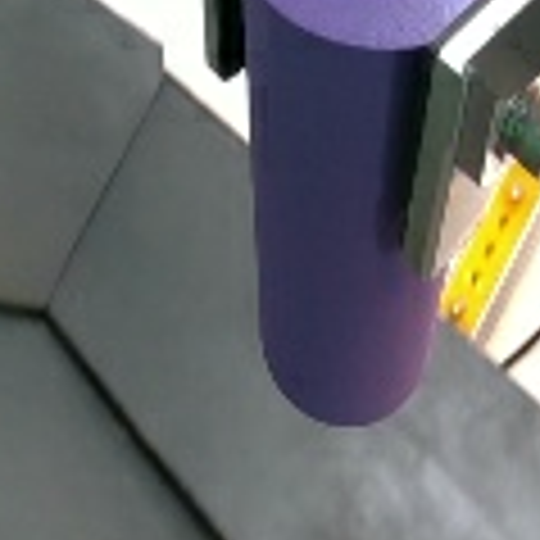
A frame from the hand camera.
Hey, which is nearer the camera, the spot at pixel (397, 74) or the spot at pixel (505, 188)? The spot at pixel (397, 74)
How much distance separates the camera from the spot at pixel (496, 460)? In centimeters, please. 44 centimeters
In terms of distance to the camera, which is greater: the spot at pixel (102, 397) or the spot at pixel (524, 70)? The spot at pixel (102, 397)
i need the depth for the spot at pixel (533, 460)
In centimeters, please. 44 centimeters
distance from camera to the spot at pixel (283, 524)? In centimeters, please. 42 centimeters
